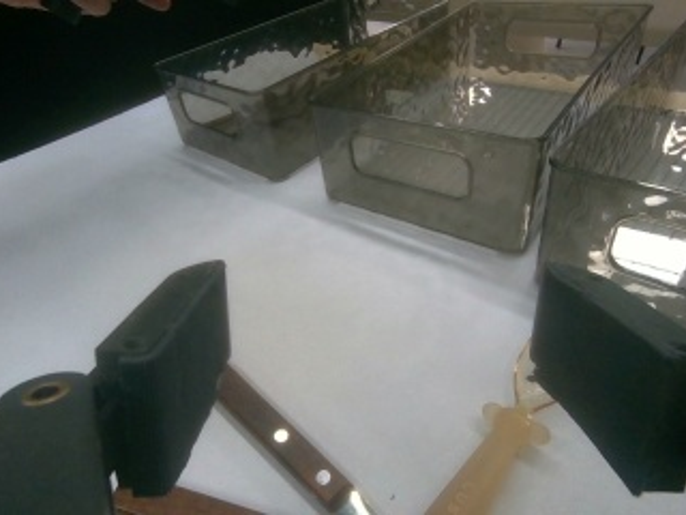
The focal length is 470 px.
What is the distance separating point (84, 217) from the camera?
381mm

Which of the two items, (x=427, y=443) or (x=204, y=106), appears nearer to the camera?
(x=427, y=443)

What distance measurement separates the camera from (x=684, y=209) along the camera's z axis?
0.184 metres

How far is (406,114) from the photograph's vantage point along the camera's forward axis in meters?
0.413

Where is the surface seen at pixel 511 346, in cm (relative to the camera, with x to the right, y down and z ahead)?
(8.4, 4.5, 23.4)

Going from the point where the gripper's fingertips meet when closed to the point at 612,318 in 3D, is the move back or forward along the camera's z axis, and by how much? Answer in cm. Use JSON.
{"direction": "back", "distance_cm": 3.7}

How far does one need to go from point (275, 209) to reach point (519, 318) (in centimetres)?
19.4

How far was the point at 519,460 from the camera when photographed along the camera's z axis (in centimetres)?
19.1

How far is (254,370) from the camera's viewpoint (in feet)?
0.796

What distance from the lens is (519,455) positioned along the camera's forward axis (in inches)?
7.58

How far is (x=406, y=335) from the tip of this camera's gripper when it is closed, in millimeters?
142

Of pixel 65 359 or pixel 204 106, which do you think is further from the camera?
pixel 204 106

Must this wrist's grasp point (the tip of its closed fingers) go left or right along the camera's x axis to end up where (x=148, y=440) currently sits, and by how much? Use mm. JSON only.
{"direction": "left", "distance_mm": 36}

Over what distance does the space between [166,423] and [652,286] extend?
0.722ft

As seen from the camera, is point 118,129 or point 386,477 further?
point 118,129

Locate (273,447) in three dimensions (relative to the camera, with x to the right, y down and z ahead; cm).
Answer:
(-3.0, 8.2, 20.0)

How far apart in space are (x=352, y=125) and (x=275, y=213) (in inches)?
3.73

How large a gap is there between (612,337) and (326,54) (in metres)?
0.559

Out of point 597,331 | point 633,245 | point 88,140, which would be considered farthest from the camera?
point 88,140

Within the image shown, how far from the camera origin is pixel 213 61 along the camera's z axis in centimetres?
45.9

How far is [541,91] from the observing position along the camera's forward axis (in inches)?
17.89

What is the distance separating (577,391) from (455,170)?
0.644ft

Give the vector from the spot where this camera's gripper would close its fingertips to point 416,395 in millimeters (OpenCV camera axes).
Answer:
(27, 57, 107)

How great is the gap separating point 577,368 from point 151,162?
43.9 cm

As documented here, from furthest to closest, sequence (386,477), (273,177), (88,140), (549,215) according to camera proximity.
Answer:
1. (88,140)
2. (273,177)
3. (549,215)
4. (386,477)

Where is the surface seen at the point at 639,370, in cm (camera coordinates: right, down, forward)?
(4.5, 1.7, 7.0)

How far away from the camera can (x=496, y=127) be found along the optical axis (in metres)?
0.406
